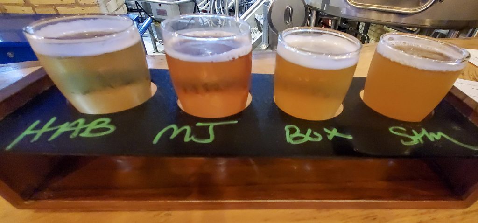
> please estimate depth for the glass rim near column 75, row 16
In meters, please. Return JSON.
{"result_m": 0.209}
> Checking: how far is the green chalk writing near column 65, row 127 from the beer glass near column 93, row 60? In meters, please. Return JSON.
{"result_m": 0.044}
> From this vantage point, how far off is the beer glass near column 93, row 60? In meters, please. Return JSON.
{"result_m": 0.183}
> Give the depth of the spot at column 172, row 191 relative to the camera. In meters, please. Return JSON.
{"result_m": 0.199}
> Let me know the depth of the green chalk writing near column 65, row 127. In meters, please. Return JSON.
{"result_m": 0.195}
